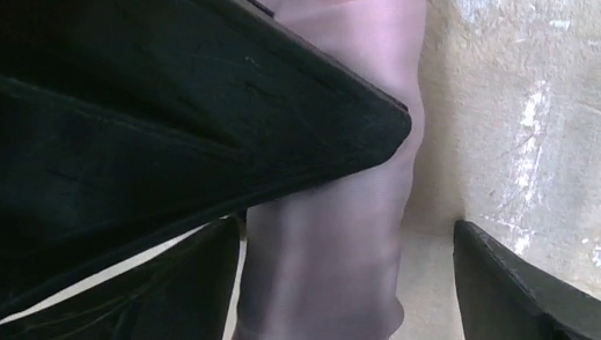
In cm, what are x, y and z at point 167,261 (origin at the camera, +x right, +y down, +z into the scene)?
(-2.8, 1.9, 11.1)

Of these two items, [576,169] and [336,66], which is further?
[576,169]

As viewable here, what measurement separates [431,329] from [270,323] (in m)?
0.068

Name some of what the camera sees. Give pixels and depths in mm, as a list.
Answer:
- underwear [330, 249]: 118 mm

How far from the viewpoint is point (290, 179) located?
103 mm

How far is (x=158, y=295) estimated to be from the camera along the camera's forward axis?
9.7 centimetres

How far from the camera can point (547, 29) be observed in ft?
0.398

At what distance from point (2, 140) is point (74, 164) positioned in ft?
0.034

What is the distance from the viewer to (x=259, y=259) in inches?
4.85

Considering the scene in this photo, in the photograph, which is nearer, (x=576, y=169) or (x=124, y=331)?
(x=124, y=331)

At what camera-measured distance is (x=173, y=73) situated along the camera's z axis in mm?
80

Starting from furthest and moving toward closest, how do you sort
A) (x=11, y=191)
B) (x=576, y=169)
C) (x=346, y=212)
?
(x=576, y=169) → (x=346, y=212) → (x=11, y=191)

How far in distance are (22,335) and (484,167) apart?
0.374 ft

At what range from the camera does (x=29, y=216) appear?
85 millimetres

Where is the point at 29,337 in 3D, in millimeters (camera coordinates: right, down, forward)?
(-36, 22, 73)

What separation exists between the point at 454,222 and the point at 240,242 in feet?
0.212

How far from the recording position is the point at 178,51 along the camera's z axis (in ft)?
0.254

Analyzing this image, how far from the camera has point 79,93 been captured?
0.247 feet
